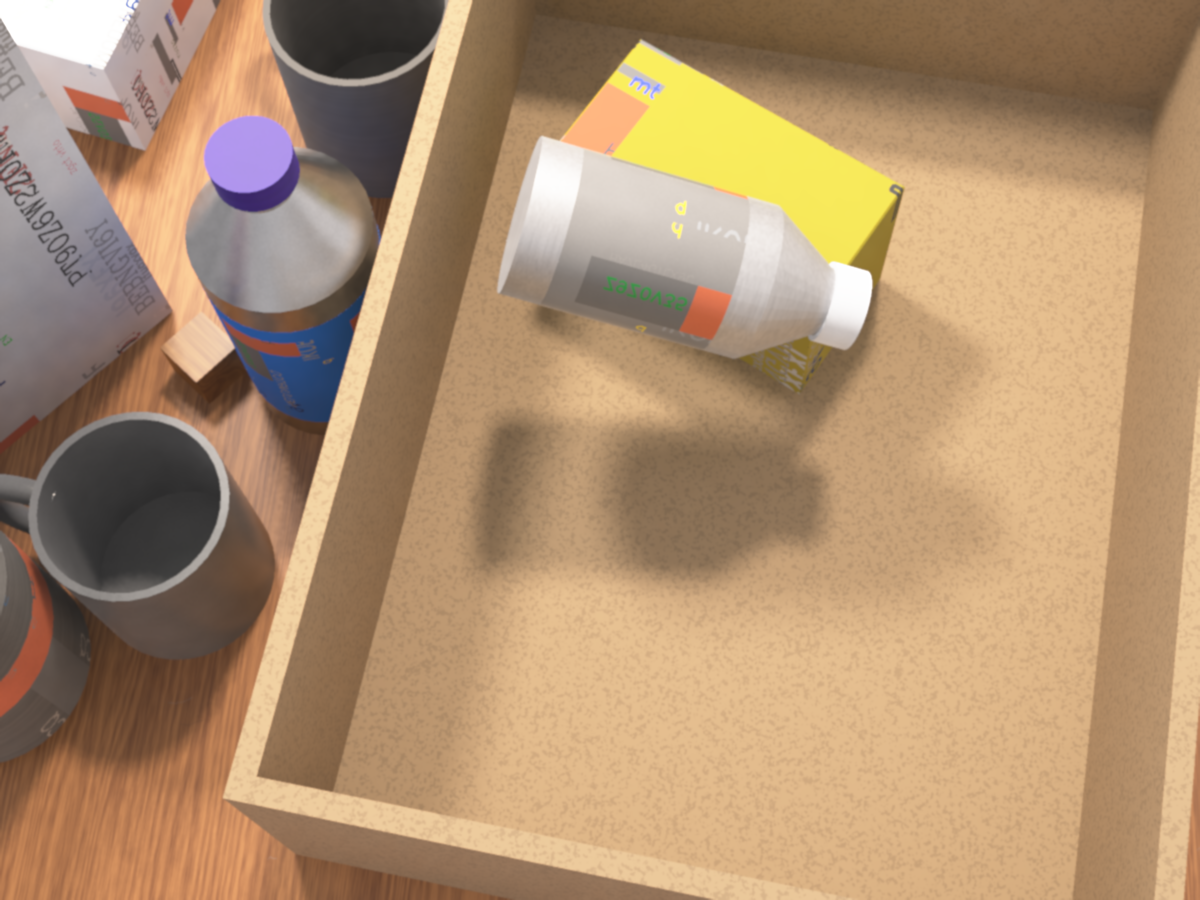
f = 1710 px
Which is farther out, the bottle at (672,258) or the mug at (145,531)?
The mug
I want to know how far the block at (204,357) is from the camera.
0.710 metres
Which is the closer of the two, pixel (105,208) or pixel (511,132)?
Pixel (105,208)
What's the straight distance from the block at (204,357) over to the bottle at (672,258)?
0.225 metres
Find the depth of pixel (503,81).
0.744 metres
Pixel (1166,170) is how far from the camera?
0.710 metres
